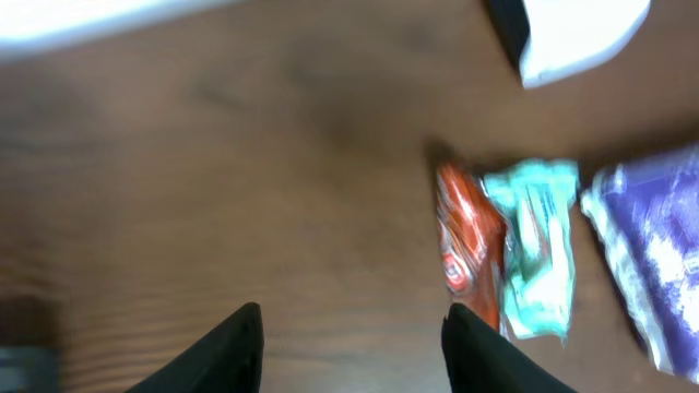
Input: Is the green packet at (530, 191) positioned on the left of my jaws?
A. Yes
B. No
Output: B
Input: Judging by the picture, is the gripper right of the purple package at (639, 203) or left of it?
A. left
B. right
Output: A
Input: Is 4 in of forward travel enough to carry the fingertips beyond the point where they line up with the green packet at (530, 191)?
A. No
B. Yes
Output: A
